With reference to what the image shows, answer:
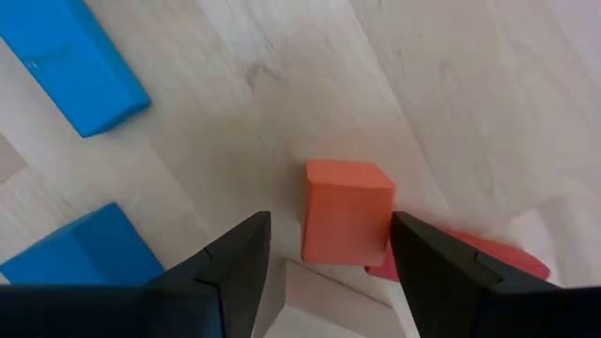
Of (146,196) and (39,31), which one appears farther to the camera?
(146,196)

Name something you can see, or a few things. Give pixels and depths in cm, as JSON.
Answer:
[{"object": "orange cube", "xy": [346, 211], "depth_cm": 10.3}]

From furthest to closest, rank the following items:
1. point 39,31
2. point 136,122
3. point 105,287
point 136,122
point 39,31
point 105,287

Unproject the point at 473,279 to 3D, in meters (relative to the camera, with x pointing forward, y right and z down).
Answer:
(0.061, 0.035, 0.022)

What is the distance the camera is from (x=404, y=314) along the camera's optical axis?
0.151 metres

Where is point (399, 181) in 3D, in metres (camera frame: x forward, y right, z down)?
(0.131, 0.042, 0.004)

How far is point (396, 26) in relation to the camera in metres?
0.114

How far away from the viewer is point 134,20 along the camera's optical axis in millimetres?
110

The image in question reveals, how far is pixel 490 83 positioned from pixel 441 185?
0.045 metres

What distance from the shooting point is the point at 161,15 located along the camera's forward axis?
11.0 cm

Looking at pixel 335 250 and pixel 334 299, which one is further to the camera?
pixel 334 299

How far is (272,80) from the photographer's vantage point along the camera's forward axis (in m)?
0.118

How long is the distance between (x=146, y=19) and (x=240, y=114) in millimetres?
48

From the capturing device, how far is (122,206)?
0.428 feet

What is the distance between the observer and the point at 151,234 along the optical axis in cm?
13.4

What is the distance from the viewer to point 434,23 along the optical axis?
11.4 cm

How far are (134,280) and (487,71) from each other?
0.530ft

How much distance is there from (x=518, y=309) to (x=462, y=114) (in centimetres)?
9.2
